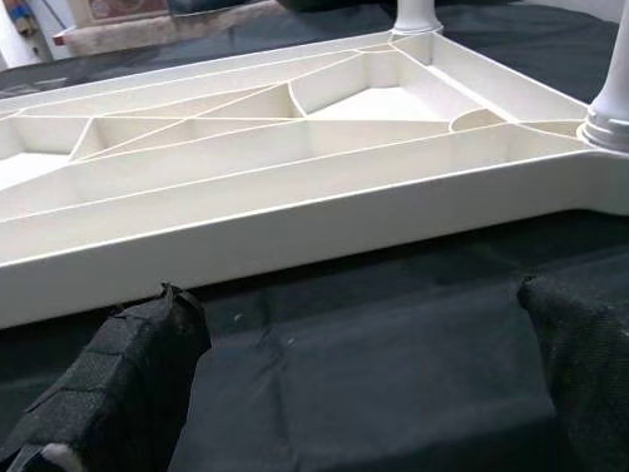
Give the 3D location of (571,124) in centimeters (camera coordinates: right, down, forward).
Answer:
(12.8, -5.5, 24.8)

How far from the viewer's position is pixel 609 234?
216 mm

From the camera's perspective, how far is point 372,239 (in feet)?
0.721

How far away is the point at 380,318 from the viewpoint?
7.57 inches

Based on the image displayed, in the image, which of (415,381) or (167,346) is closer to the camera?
(167,346)

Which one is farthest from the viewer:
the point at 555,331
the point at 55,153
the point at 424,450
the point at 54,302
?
the point at 55,153

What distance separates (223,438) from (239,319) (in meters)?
0.055

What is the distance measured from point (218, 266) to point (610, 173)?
17.5 cm

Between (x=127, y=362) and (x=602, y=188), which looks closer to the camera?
(x=127, y=362)

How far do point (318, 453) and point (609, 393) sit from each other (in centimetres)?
9.6

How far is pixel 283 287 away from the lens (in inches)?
8.50

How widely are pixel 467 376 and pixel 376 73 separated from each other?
0.330m

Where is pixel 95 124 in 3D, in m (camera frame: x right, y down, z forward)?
(-0.152, -0.077, 0.360)

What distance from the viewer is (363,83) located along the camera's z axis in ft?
1.442

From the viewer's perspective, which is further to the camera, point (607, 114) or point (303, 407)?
point (607, 114)

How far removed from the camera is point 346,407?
0.522ft

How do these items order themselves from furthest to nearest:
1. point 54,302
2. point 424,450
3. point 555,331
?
1. point 54,302
2. point 424,450
3. point 555,331

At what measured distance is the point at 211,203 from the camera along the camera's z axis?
23.5cm

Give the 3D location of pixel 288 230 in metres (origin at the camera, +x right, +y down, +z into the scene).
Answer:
(-0.010, -0.002, 0.210)

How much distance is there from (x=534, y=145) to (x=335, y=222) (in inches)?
4.46

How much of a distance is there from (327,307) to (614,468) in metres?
0.138

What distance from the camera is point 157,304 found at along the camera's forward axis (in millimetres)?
88

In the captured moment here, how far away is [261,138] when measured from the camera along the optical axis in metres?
0.292
